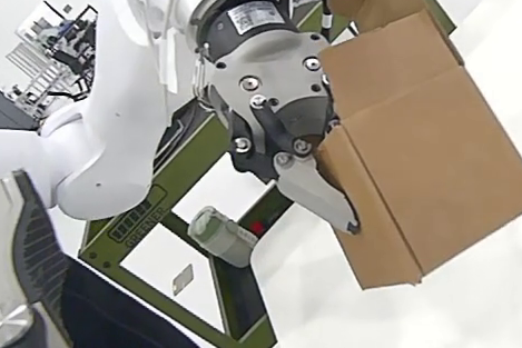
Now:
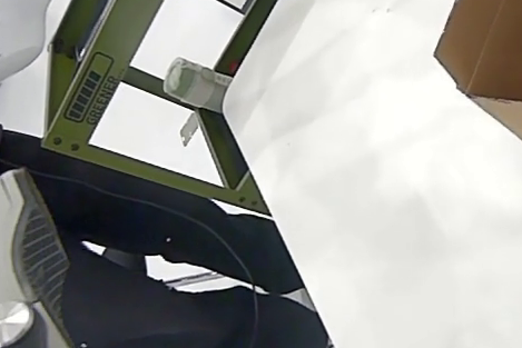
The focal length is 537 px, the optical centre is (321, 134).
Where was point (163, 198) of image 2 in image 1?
[162, 336]
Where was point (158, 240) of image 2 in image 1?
out of view
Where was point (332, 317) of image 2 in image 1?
out of view
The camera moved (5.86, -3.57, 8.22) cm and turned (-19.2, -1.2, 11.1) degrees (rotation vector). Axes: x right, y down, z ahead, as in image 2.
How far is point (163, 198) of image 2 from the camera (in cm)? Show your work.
Match in image 1: (162, 336)
Lens distortion: small
With the camera's turn undone = (162, 336) rotated by (19.2, 1.2, -11.1) degrees = (207, 171)
Shift in x = 207 - 163 = 44 px
Pixels from centre = 207 - 321 = -114 px
Depth = (focal length × move right - pixels from centre × move ahead) / shift = (537 × 5.86 - (-114) × 8.22) / 44 = (3146.82 - (-937.08)) / 44 = 4083.9 / 44 = 92.8 cm
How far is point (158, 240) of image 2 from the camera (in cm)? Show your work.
Match in image 1: out of view, so can't triangulate
Depth by eye ≈ 96.7 cm
